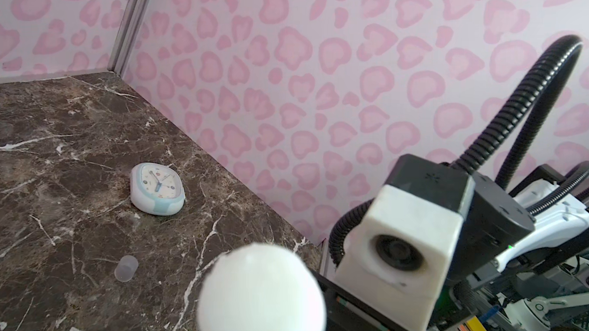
Getting the small clock at (158, 196) to the white cylinder at (262, 315) means moving it which way on screen, right or left?
Options: right | left
right

Does the small clock at (158, 196) measure wider than 4 cm?
Options: Yes | No
Yes

Using the white cylinder at (262, 315) as the baseline, is the small clock at (158, 196) farther from the camera or closer to it?
Options: farther | closer
farther

